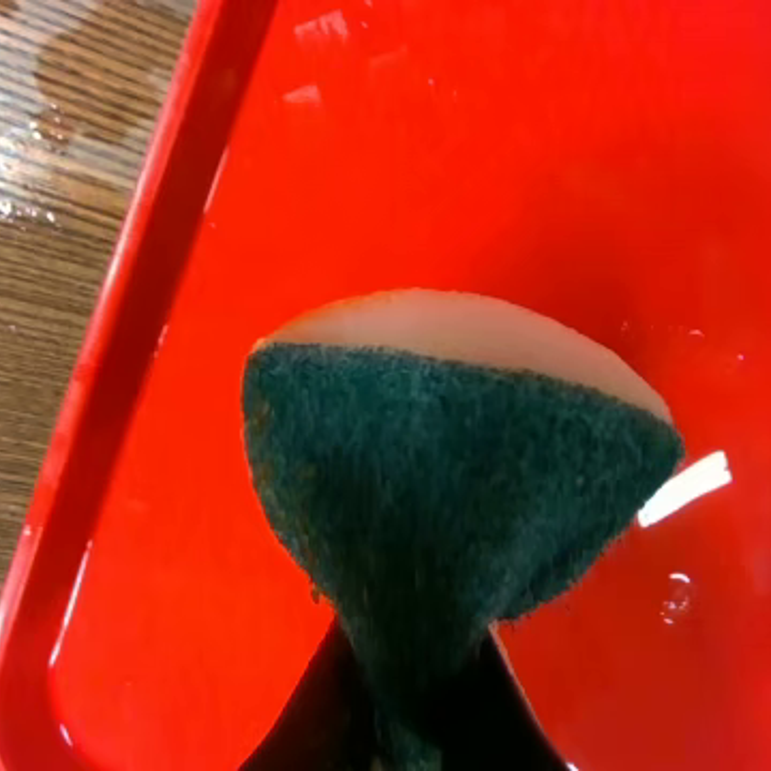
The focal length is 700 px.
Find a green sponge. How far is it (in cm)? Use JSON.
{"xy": [457, 474], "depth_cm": 6.9}
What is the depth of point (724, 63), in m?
0.185
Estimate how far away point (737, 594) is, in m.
0.215
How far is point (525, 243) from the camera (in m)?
0.179
